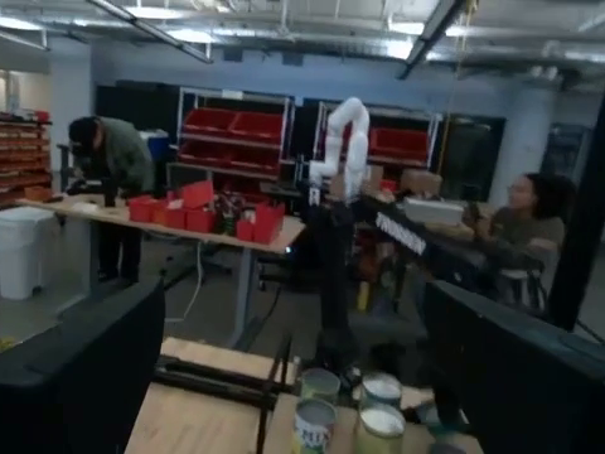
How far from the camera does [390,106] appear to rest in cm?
471.5

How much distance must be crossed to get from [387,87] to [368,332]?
315.6 centimetres

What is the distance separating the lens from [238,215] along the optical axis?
7.932 ft

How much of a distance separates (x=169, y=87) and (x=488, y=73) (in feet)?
11.87

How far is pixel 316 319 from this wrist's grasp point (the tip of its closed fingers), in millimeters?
3215

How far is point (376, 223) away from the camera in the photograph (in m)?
0.70

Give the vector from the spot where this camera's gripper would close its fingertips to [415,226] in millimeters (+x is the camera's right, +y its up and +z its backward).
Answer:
(178, 21, -562)

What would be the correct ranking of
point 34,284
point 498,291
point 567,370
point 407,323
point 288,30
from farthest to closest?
1. point 288,30
2. point 34,284
3. point 407,323
4. point 498,291
5. point 567,370

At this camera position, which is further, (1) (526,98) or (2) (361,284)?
(1) (526,98)

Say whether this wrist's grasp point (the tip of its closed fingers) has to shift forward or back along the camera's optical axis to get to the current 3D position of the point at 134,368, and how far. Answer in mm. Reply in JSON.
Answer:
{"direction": "back", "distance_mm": 29}

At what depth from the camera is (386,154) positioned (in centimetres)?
451.2

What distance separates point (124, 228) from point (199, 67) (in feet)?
8.42

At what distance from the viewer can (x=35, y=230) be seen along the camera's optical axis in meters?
2.84

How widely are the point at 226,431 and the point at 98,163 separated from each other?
2.37 m

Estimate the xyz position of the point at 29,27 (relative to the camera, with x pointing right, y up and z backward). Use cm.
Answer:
(-320.0, 235.0, -450.4)

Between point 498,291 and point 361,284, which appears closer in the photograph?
point 498,291

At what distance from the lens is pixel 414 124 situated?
4.67 metres

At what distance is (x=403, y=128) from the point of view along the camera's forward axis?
15.248ft

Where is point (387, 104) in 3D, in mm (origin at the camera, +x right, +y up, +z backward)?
(955, 1398, -4748)

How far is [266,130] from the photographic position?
4.51 m

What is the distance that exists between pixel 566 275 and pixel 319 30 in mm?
4369

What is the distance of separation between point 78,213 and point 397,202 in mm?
2005

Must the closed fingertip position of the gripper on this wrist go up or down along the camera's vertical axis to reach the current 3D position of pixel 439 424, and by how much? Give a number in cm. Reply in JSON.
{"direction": "down", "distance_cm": 32.5}

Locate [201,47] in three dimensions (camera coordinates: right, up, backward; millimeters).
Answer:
(-1219, 2150, -4796)

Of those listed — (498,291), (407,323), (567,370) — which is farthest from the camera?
(407,323)

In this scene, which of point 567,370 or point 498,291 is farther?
point 498,291

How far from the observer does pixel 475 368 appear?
89 millimetres
